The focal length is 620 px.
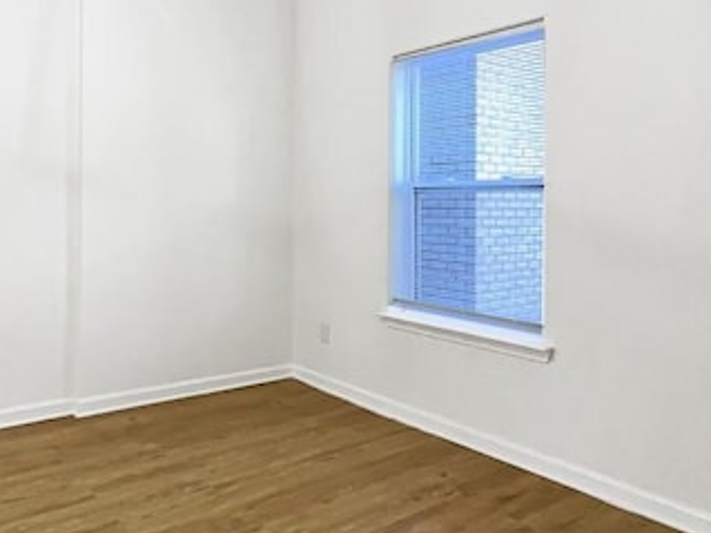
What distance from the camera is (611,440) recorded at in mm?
2812

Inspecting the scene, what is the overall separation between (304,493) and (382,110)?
2.07 meters

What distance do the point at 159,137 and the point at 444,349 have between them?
199 cm

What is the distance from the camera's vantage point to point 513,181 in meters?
3.15

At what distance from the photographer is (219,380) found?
3974 mm

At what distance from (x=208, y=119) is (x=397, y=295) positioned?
5.16 ft

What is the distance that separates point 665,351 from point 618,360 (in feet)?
0.60

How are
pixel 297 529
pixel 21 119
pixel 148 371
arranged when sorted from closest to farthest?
pixel 297 529
pixel 21 119
pixel 148 371

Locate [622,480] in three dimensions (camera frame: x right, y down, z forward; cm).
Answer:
(99, 79, 279)

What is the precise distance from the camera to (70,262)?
329cm

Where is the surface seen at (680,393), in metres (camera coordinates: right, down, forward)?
(1.14, 0.43, 2.61)

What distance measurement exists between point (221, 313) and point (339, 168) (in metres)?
1.19

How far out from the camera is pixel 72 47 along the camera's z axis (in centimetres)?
312

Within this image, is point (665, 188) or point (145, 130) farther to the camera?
point (145, 130)

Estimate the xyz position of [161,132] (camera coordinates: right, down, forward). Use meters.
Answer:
(-1.18, -0.81, 3.54)

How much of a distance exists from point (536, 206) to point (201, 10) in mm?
2268

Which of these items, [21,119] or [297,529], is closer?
[297,529]

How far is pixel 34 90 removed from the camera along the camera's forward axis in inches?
118

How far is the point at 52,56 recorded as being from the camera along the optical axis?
3.05 m

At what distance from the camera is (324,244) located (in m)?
4.06

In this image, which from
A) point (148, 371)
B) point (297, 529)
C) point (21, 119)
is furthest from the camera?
point (148, 371)

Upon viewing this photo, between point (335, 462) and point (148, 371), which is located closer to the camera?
point (335, 462)

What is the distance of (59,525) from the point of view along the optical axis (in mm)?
2254
